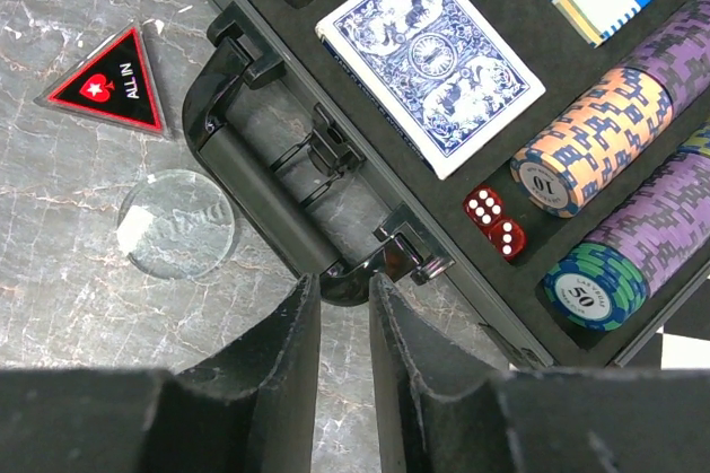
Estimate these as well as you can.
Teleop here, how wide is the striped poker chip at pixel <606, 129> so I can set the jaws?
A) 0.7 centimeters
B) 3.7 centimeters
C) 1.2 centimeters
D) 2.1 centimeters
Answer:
B
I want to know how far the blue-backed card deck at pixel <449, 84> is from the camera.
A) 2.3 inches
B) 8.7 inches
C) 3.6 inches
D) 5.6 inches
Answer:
B
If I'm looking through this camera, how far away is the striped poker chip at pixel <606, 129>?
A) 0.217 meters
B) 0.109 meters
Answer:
A
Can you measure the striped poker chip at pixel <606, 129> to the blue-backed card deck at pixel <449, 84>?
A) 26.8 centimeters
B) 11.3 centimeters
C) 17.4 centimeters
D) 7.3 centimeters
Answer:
D
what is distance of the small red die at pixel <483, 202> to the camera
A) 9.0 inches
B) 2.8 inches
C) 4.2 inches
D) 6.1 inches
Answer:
A
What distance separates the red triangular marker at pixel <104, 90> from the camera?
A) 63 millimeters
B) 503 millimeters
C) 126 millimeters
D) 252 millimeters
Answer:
D
